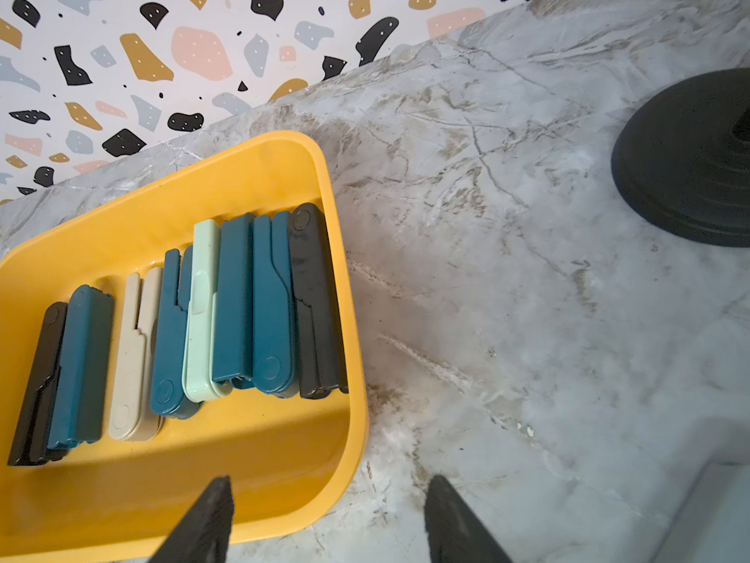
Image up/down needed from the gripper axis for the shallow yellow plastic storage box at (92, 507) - Down
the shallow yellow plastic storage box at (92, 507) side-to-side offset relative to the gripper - Left by 19.5cm
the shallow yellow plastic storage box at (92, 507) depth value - 28.0cm
